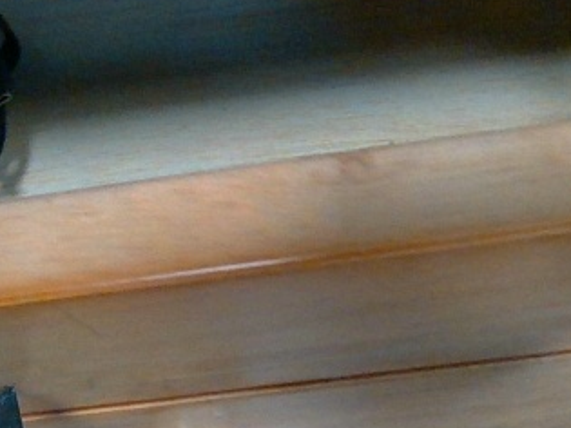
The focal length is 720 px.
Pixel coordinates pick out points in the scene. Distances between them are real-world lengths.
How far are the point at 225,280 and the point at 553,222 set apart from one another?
36 mm

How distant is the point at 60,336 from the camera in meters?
0.09

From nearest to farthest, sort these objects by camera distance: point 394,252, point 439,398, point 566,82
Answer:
point 394,252, point 439,398, point 566,82

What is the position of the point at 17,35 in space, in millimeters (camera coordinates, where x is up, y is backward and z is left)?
(60, -241, 91)

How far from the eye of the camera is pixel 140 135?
0.709 feet

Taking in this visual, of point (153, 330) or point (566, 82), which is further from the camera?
point (566, 82)

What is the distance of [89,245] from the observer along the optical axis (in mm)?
80

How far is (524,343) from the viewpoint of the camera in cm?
10.0

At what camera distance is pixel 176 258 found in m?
0.08

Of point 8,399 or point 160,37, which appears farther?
point 160,37

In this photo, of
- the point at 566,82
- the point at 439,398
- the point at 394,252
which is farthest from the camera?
the point at 566,82

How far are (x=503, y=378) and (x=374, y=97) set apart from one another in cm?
12.1

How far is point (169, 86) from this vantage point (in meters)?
0.23

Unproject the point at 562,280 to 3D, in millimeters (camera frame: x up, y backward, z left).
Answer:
(-8, -89, -34)

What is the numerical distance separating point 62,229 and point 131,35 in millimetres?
171

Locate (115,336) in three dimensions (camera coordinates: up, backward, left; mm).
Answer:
(-15, -87, 21)

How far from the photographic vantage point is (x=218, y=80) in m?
0.23

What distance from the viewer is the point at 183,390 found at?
0.10m

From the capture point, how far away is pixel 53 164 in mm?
213

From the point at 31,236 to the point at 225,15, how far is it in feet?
0.56

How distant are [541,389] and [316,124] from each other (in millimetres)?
115

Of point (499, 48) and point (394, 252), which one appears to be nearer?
point (394, 252)
